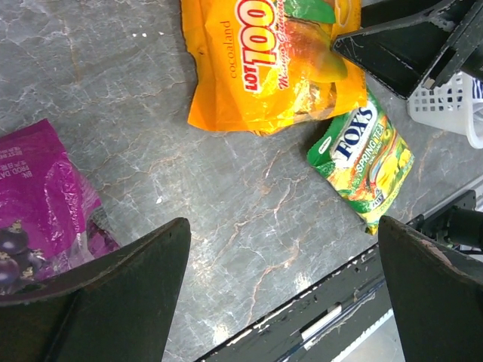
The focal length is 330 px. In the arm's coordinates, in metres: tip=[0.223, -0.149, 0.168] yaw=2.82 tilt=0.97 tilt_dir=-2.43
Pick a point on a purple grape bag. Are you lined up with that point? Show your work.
Purple grape bag: at (33, 215)
Where the gripper would land if it went straight down: (171, 190)
Gap right in the picture ~ -0.092 m
Gap up in the picture ~ 0.002 m
Picture right, in the arm's axes = (cos(yaw), sin(yaw)) = (cos(2.82), sin(2.82)) = (-0.949, 0.316)
Picture up, in the arm's axes = (-sin(yaw), cos(yaw)) = (-0.316, -0.949)
Move = gap right * picture right + gap up * picture up = -0.092 * (-0.949, 0.316) + 0.002 * (-0.316, -0.949) = (0.087, -0.031) m
Target = tip + move = (0.223, -0.149) + (0.087, -0.031) = (0.310, -0.180) m
Distance to move = sqrt(0.087**2 + (-0.031)**2) = 0.092 m
Lined up (within 0.02 m)? 0.092 >= 0.02, so no
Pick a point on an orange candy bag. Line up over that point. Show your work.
Orange candy bag: at (278, 82)
Where the gripper would land if it went straight down: (171, 190)
Gap right in the picture ~ 0.071 m
Gap up in the picture ~ 0.089 m
Picture right, in the arm's axes = (cos(yaw), sin(yaw)) = (cos(2.82), sin(2.82)) = (-0.949, 0.316)
Picture up, in the arm's axes = (-sin(yaw), cos(yaw)) = (-0.316, -0.949)
Move = gap right * picture right + gap up * picture up = 0.071 * (-0.949, 0.316) + 0.089 * (-0.316, -0.949) = (-0.096, -0.062) m
Target = tip + move = (0.223, -0.149) + (-0.096, -0.062) = (0.127, -0.211) m
Distance to move = sqrt((-0.096)**2 + (-0.062)**2) = 0.114 m
Lined up already (within 0.02 m)? 0.114 >= 0.02, so no
